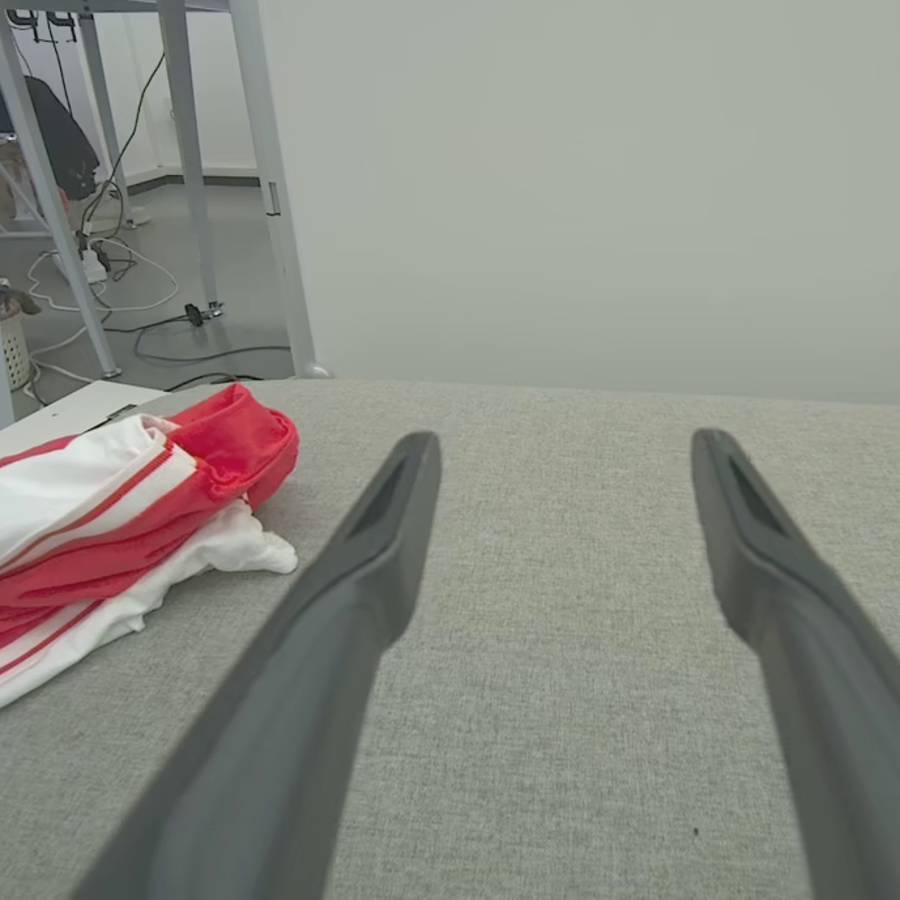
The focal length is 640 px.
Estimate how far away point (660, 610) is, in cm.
27.4
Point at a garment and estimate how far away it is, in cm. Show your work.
Pixel: (13, 571)
Opposite edges: (8, 460), (82, 657)
Size in the image = sqrt((82 - 8)**2 + (657 - 460)**2) = 210 px
Real size ~ 8.5 cm
Distance = focal length * real size / size in the image = 640 * 8.5 / 210 = 25.9 cm
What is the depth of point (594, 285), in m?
0.665
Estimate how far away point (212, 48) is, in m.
2.456
